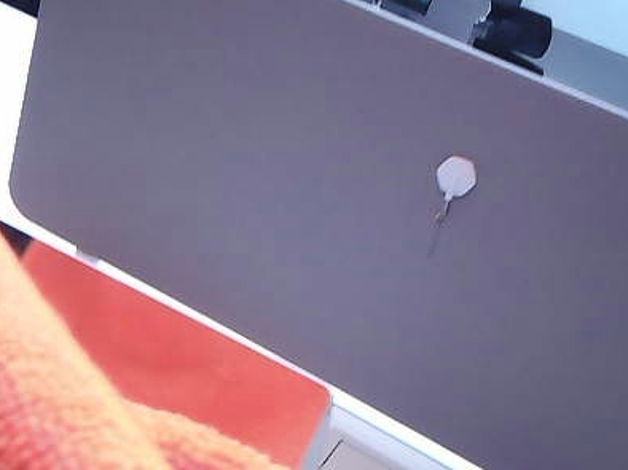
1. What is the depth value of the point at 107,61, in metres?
Along the camera's viewing axis, the point at 107,61 is 0.672 metres out.
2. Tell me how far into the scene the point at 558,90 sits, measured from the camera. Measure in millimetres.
Looking through the camera, the point at 558,90 is about 521 millimetres away.
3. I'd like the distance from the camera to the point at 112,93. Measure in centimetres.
Relative to the camera, the point at 112,93 sits at a depth of 67.9 centimetres.
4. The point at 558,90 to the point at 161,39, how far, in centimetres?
The 3D distance between the point at 558,90 and the point at 161,39 comes to 33.9 centimetres.
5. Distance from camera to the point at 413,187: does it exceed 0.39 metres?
Yes.
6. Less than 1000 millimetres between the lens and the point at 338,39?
Yes.
